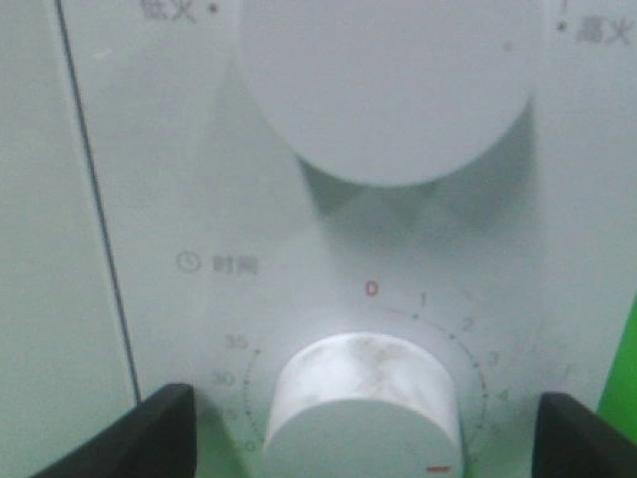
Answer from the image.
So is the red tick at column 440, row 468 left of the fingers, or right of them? Right
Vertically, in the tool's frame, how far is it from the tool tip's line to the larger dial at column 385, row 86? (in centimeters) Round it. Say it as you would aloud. Seven centimetres up
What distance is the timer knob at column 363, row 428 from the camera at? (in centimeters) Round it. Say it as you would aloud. Eleven centimetres
